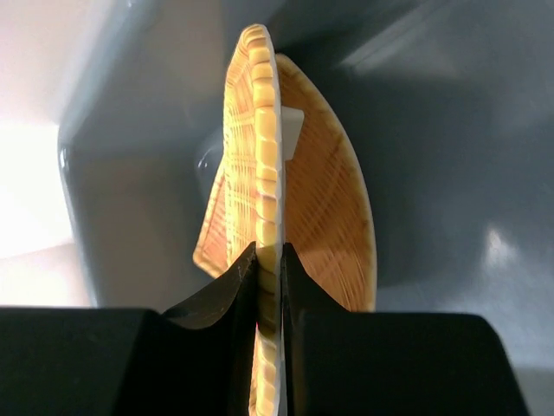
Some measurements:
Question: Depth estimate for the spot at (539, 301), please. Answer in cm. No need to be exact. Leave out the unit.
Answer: 19

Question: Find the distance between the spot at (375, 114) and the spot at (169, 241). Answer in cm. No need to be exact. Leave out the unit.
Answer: 25

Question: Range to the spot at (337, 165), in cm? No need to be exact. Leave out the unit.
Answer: 19

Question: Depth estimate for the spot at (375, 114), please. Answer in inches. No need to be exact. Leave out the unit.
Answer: 9

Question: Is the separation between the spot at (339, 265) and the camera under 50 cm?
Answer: yep

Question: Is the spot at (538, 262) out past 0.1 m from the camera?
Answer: yep

